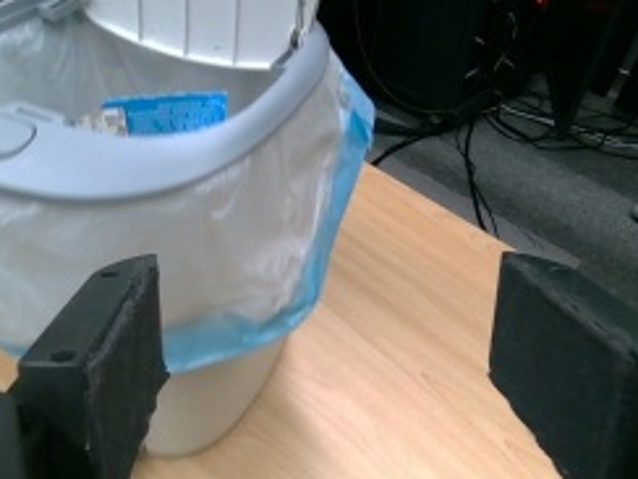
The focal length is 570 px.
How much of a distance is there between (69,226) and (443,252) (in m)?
0.40

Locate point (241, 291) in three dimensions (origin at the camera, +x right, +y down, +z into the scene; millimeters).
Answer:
(-36, 24, 261)

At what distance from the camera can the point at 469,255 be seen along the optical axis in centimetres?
55.1

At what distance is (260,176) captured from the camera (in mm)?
244

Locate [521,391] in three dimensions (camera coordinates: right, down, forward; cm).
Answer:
(3.3, 2.5, 9.4)

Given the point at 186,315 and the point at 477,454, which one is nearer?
the point at 186,315

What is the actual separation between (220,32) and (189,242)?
0.15 meters

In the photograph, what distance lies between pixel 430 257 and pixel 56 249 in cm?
38.9

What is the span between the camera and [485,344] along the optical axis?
477 mm

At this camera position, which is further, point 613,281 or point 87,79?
point 613,281

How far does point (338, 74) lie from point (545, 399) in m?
0.25

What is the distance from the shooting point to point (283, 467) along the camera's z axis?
38.4 cm

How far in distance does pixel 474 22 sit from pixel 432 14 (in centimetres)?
12.1

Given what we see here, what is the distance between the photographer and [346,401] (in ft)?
1.39

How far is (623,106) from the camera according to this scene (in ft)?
6.86

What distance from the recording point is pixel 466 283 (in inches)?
20.62

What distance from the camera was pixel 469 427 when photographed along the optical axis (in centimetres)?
41.9

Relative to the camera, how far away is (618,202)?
1.72 meters

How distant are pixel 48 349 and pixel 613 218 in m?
1.82

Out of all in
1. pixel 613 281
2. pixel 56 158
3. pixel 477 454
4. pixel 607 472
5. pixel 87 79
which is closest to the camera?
pixel 607 472

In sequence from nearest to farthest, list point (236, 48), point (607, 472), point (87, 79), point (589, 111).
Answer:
point (607, 472) → point (236, 48) → point (87, 79) → point (589, 111)

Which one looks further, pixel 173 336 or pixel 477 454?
pixel 477 454

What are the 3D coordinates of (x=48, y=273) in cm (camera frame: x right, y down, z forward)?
(-11.2, 1.4, 22.8)
